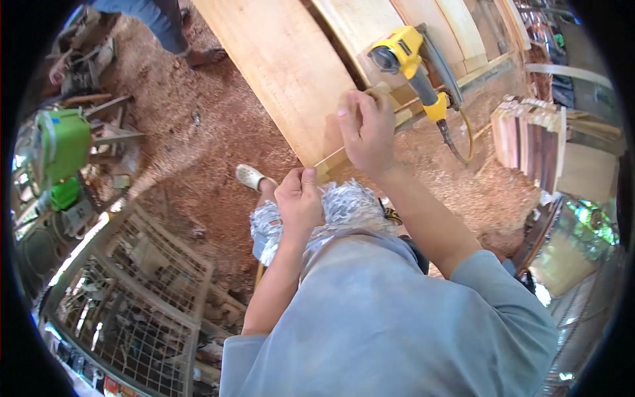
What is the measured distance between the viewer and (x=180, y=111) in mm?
882

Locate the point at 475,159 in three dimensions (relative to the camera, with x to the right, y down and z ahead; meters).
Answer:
(1.456, -0.391, 1.506)

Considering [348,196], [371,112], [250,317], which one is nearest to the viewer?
[371,112]

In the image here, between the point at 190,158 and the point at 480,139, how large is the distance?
2365 millimetres

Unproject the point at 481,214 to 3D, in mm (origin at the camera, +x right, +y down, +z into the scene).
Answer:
(1770, 156, 1760)

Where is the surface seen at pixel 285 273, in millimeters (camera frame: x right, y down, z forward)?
(-65, 128, 336)

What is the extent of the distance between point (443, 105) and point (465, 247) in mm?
279

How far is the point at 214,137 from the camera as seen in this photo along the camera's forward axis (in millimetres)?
1014

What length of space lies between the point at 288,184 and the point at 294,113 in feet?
0.382

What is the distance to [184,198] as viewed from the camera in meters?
1.093

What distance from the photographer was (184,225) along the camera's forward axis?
1.151 meters

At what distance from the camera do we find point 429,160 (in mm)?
1425

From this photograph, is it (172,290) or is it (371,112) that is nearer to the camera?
(371,112)

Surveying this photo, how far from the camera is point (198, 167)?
3.378ft

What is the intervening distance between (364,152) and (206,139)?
41.25 inches

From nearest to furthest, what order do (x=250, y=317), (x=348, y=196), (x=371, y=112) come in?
(x=371, y=112) → (x=250, y=317) → (x=348, y=196)

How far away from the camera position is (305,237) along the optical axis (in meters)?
0.338

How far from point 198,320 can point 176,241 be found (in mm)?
536

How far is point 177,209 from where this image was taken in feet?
3.603

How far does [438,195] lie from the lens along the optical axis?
5.269ft

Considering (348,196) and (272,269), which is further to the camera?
(348,196)

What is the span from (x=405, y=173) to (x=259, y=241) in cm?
49.4
